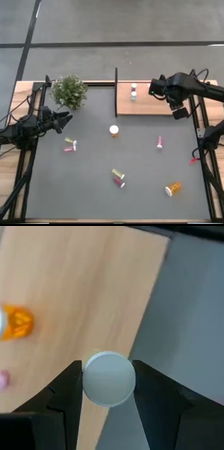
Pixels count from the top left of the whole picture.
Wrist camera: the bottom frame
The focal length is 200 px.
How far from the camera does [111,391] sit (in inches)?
3.80

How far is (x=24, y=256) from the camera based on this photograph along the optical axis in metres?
0.238

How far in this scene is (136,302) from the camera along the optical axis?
0.226m

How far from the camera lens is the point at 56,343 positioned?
0.242m

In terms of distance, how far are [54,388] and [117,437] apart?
25.8cm

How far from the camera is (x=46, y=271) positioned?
236 mm

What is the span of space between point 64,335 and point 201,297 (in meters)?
0.179

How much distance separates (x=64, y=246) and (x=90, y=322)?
0.307ft

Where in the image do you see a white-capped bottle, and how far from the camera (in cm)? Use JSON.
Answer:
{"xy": [108, 378], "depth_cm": 9.7}

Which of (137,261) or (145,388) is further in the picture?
(137,261)

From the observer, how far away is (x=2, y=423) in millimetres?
33

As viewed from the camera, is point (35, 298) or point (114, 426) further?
point (114, 426)

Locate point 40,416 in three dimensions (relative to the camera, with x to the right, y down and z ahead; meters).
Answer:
(-0.014, 0.016, 0.039)

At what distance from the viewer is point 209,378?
27.4 cm

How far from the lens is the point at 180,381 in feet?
0.908

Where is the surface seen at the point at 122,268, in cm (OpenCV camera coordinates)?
(1.1, -7.7, 22.5)

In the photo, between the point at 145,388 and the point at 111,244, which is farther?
the point at 111,244

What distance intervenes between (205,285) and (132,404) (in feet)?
0.605
